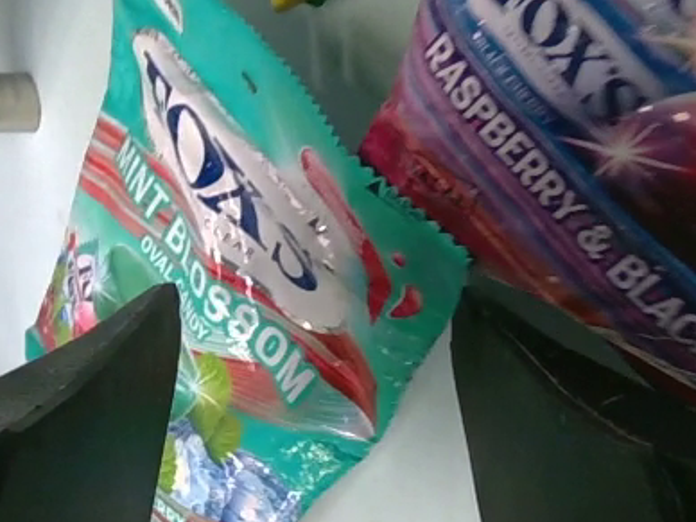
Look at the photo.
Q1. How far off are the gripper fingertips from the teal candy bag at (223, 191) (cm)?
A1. 3.4

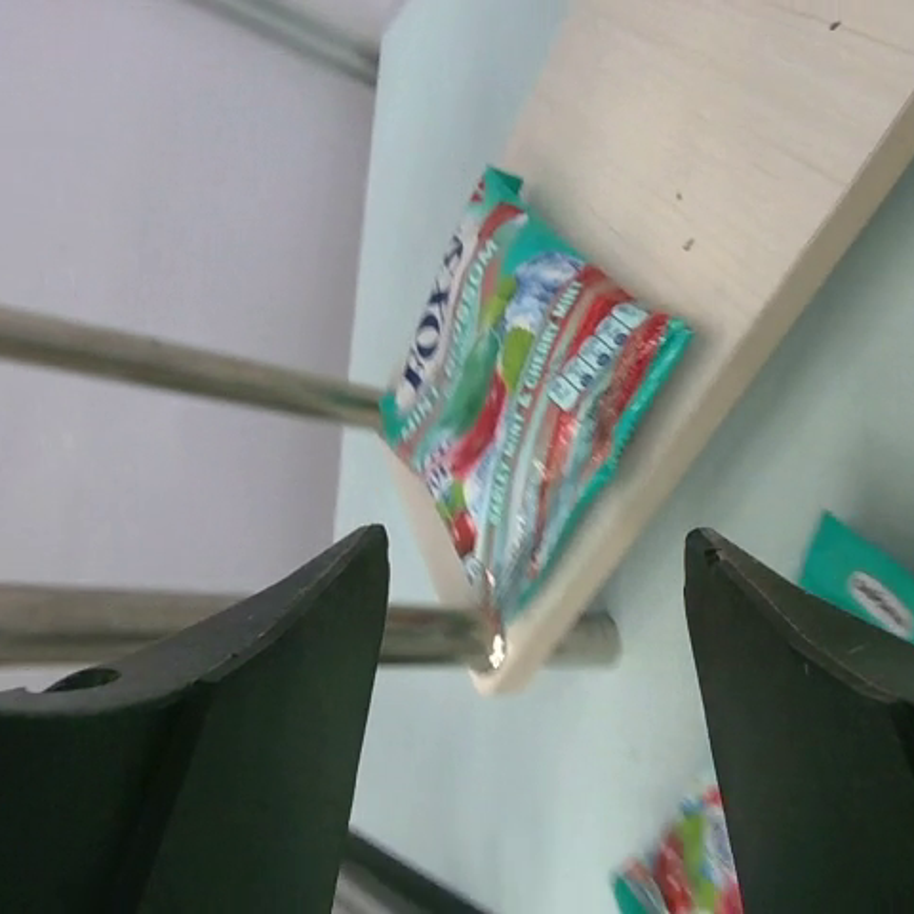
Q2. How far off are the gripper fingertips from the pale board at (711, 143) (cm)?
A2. 17.2

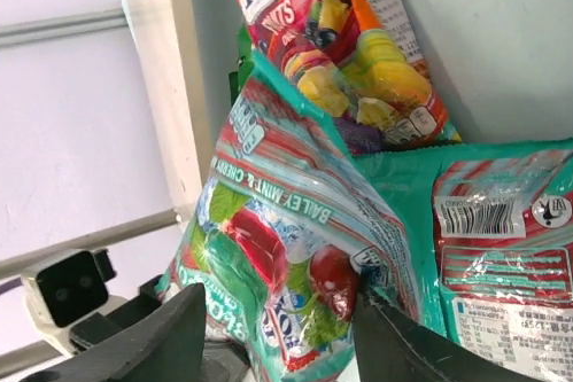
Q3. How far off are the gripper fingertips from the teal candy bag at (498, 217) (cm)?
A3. 8.6

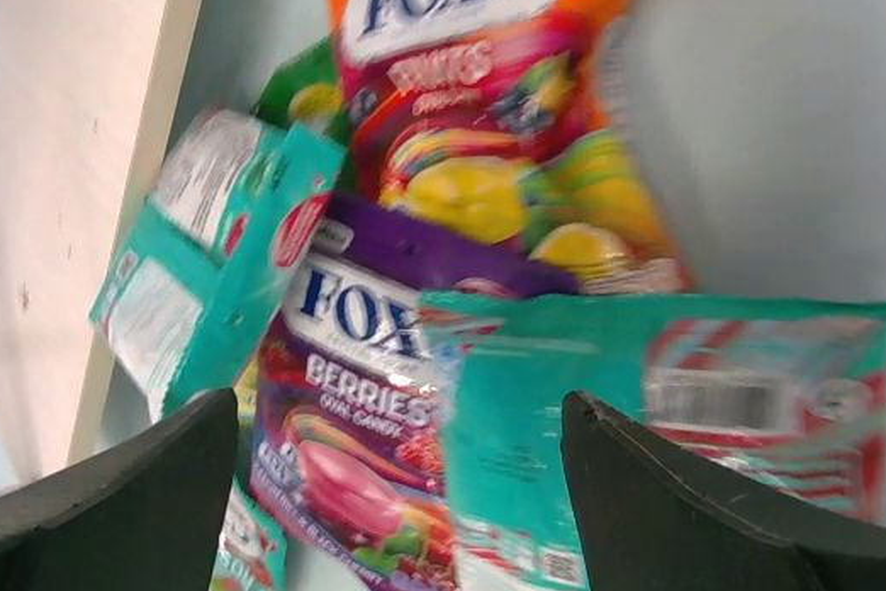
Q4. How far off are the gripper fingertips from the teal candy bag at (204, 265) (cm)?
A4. 12.7

